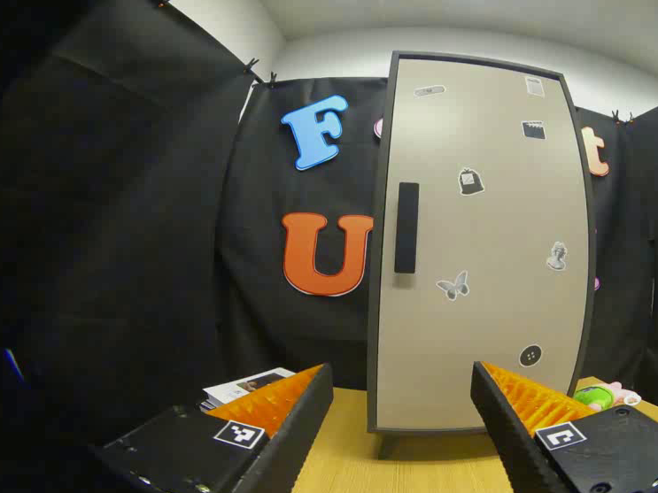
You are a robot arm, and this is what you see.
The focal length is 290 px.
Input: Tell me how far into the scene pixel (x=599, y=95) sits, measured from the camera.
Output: about 0.785 m
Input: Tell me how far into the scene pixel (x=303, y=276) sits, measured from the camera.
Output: about 0.915 m
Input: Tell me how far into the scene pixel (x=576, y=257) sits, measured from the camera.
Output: about 0.323 m
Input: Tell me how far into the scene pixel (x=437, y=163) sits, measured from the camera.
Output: about 0.402 m
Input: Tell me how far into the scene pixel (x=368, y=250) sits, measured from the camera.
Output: about 0.878 m
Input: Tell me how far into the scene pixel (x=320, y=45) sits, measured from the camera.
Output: about 1.431 m
